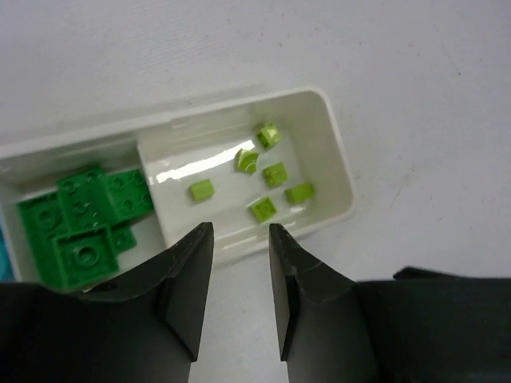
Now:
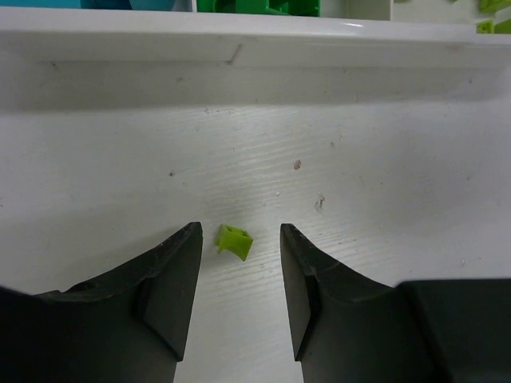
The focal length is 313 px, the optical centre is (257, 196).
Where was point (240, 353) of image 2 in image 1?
out of view
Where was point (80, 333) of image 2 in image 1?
on the gripper
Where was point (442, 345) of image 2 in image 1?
on the gripper
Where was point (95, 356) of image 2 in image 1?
on the gripper
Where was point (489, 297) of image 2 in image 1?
on the gripper
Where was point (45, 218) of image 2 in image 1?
out of view
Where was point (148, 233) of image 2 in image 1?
out of view
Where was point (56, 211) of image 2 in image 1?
out of view
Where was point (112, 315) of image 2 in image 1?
on the gripper
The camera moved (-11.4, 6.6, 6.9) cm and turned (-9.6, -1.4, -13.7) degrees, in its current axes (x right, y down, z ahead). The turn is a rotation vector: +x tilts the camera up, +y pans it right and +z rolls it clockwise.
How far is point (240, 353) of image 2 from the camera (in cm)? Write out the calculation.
Match in image 1: out of view, so can't triangulate
Depth ≈ 18.7 cm
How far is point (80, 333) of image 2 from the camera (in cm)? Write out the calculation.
Match in image 1: it moves with the camera, so can't triangulate
Depth ≈ 5.0 cm
